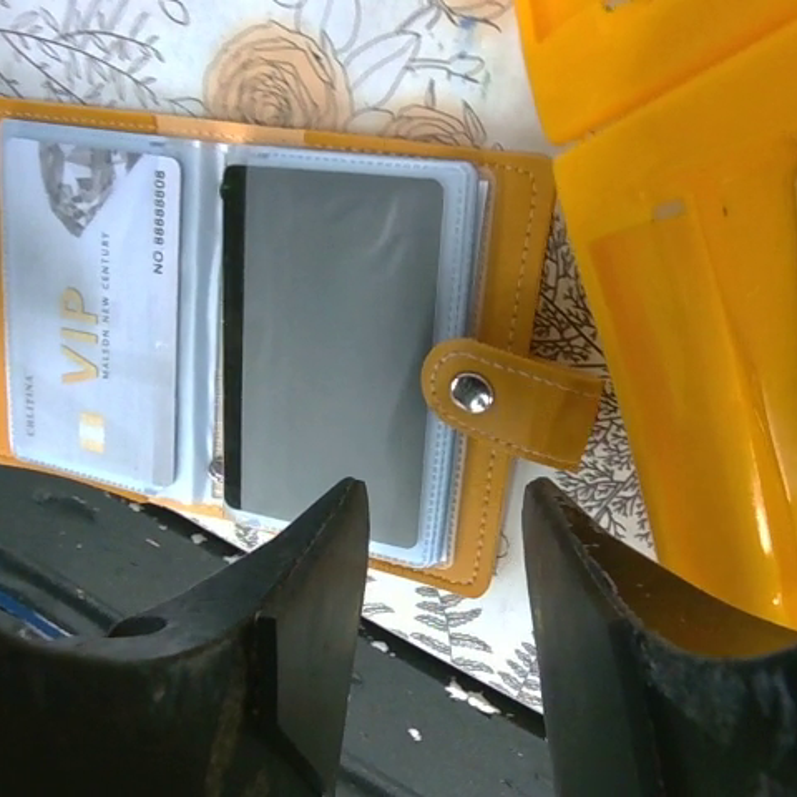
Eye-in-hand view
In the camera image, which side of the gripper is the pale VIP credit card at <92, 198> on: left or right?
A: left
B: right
A
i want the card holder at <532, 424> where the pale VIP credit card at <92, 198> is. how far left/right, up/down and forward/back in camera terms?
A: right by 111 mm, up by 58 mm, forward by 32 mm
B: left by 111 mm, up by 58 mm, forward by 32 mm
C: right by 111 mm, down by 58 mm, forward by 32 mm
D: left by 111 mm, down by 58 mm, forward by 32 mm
B
